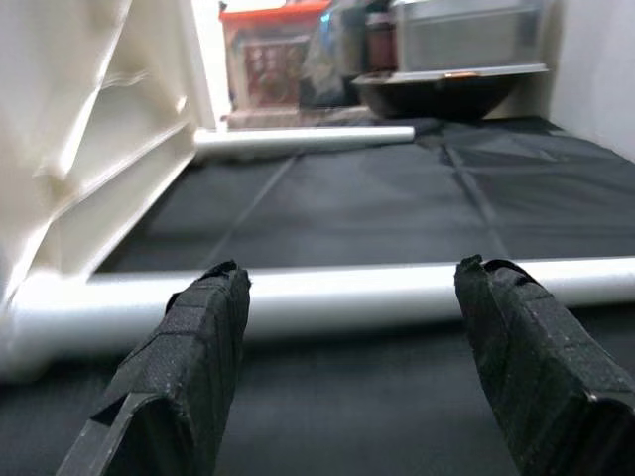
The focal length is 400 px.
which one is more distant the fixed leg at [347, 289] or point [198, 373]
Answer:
The fixed leg at [347, 289]
